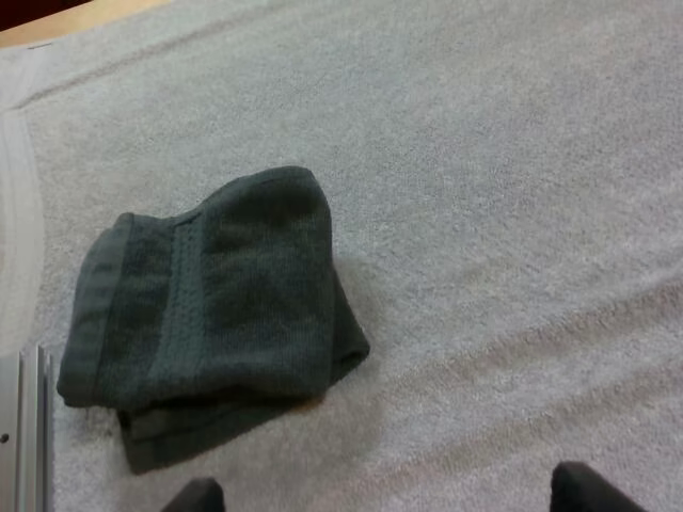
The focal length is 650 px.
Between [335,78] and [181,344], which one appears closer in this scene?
[181,344]

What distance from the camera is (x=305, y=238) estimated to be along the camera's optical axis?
38.8 centimetres

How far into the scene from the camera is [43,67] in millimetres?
603

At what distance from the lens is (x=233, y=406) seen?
378 millimetres

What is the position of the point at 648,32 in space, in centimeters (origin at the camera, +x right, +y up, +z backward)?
(21.4, 17.3, -48.0)

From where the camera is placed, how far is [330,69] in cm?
52.7

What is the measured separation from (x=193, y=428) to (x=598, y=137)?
0.32 metres

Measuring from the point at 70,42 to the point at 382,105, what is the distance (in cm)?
32.4

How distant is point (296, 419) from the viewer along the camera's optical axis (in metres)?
0.38

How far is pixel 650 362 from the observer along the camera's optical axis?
35.5 centimetres

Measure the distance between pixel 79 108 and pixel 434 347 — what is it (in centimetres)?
38.2

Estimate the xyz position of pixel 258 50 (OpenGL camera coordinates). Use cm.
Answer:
(-8.3, 18.5, -55.5)

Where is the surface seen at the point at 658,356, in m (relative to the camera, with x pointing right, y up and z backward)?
(0.164, -0.048, -0.356)

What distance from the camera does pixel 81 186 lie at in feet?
1.68

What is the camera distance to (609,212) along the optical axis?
40.7 cm

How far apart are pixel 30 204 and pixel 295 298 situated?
27.1 centimetres

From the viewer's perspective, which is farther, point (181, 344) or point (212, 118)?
point (212, 118)

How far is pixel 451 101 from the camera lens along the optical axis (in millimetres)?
483

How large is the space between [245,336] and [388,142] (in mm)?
192

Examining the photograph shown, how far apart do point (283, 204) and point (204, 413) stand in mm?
132
